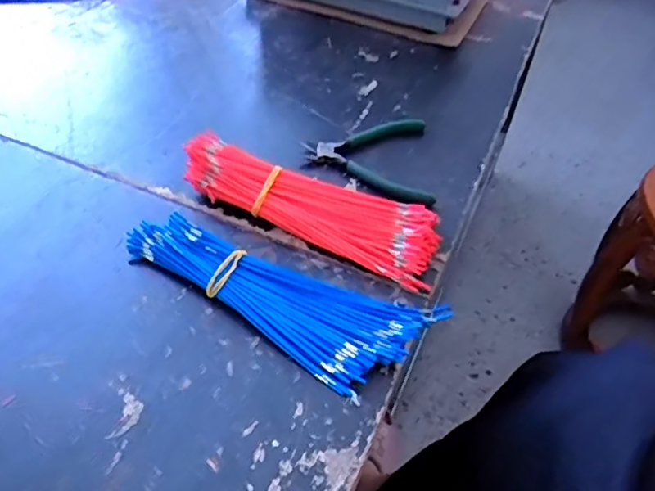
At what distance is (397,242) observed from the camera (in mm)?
508

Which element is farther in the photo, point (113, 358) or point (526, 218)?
point (526, 218)

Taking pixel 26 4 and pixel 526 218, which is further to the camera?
pixel 526 218

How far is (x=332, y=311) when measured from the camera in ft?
1.54

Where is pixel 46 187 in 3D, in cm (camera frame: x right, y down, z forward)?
(-26.9, -5.5, 55.4)

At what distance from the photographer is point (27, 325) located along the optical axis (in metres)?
0.45

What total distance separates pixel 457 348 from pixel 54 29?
857 millimetres

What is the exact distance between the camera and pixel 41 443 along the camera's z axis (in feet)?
1.28

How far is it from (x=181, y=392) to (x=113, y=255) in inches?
5.94

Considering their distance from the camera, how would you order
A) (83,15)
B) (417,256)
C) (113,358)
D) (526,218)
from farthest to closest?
(526,218) > (83,15) > (417,256) > (113,358)

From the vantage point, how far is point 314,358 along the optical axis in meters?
0.44

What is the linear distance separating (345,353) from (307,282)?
0.262 ft

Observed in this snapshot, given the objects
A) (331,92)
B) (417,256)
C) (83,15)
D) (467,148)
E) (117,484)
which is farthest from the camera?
(83,15)

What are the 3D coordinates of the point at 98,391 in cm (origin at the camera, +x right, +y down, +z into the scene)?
(-16.6, 10.6, 42.1)

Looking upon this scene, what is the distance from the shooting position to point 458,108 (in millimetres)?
703

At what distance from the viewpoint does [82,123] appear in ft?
2.08

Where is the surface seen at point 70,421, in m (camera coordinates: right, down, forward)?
(-0.178, 0.123, 0.403)

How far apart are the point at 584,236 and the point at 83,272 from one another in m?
1.20

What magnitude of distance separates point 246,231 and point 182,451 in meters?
0.21

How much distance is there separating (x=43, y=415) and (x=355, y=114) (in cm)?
45.7

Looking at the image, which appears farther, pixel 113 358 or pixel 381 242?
pixel 381 242

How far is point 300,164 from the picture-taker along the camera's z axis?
2.030 ft

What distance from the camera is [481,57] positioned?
0.81 meters
